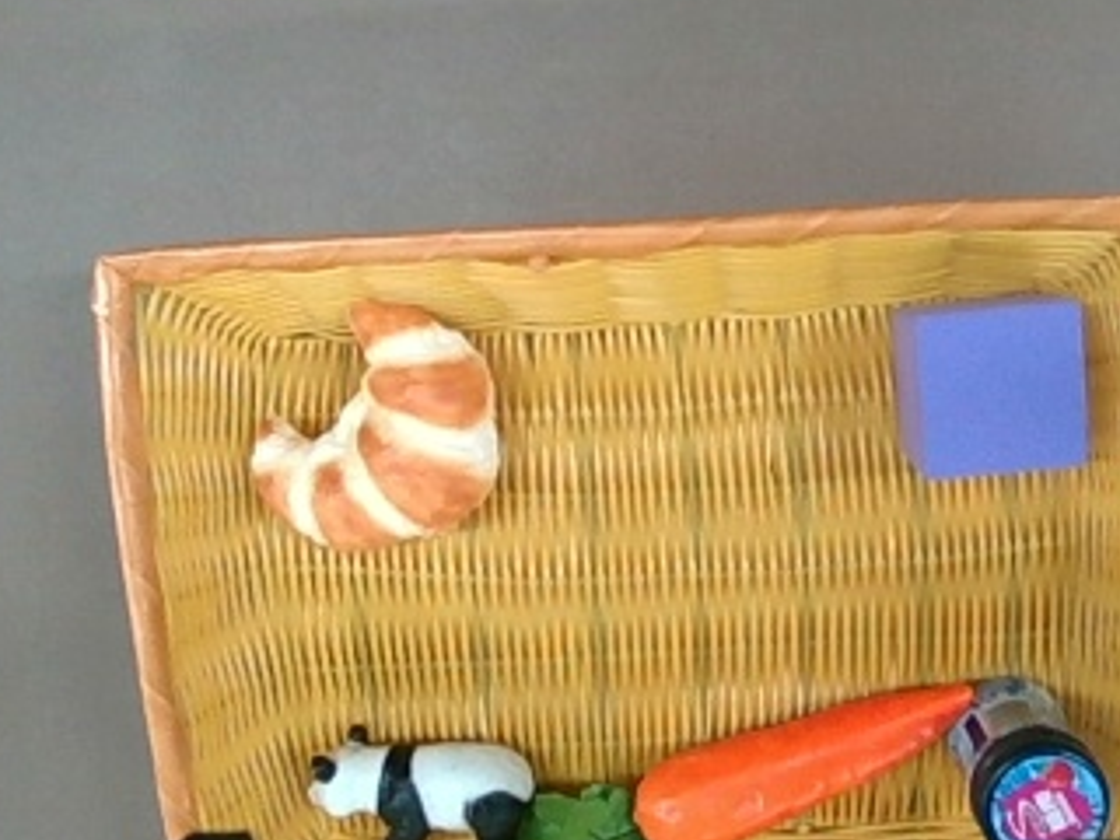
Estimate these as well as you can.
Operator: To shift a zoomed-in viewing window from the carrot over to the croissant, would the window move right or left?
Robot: left
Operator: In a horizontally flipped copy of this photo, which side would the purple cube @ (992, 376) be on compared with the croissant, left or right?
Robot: left
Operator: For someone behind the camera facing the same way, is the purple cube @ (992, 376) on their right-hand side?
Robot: yes
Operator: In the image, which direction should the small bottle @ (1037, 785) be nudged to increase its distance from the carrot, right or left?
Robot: right
